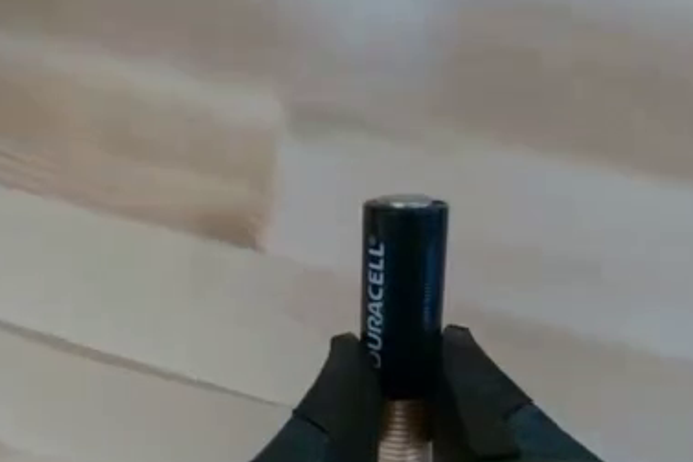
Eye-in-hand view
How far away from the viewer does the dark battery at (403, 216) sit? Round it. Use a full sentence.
Measured from the camera, the dark battery at (403, 216) is 0.09 metres away.

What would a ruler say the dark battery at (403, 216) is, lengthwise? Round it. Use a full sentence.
Based on the photo, the length of the dark battery at (403, 216) is estimated at 0.03 metres.

